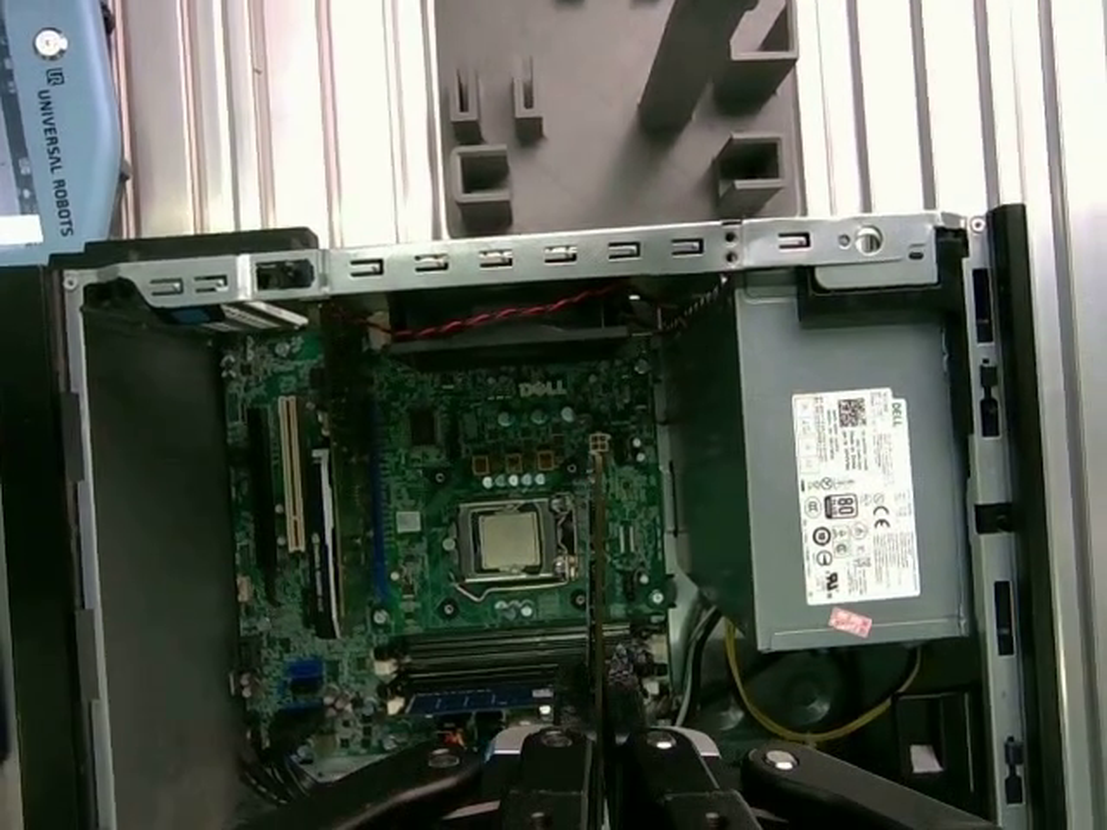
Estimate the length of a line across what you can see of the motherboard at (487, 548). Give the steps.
Physical size ≈ 24.1 cm
Edges: (236, 558), (661, 542)
Size in pixels = √((661 - 236)² + (558 - 542)²) = 425 px
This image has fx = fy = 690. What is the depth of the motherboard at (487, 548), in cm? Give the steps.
Distance from the camera = focal length · physical size / size in pixels = 690 · 24.1 / 425 = 39.1 cm
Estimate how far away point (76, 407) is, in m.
0.23
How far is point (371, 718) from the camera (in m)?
0.38
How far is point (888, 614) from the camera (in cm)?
25.0
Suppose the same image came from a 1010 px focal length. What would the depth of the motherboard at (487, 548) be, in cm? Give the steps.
Distance from the camera = focal length · physical size / size in pixels = 1010 · 24.1 / 425 = 57.3 cm
